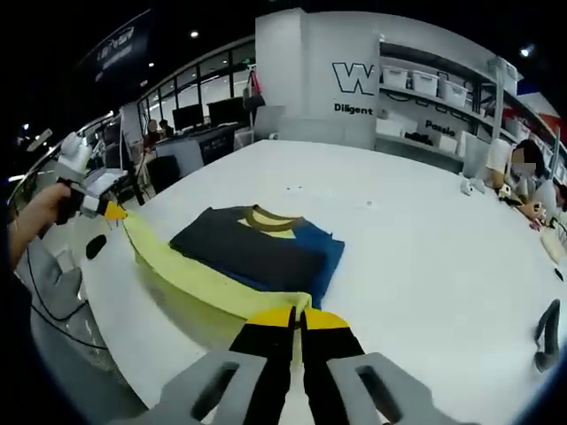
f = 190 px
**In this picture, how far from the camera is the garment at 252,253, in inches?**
approx. 12.8 inches

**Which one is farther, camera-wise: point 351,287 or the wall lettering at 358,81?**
the wall lettering at 358,81

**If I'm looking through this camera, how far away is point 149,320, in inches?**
approx. 8.1 inches

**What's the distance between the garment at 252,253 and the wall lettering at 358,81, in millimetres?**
approx. 2631 millimetres

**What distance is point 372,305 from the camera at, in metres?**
approx. 0.240 metres

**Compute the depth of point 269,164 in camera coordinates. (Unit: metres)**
approx. 0.718 metres

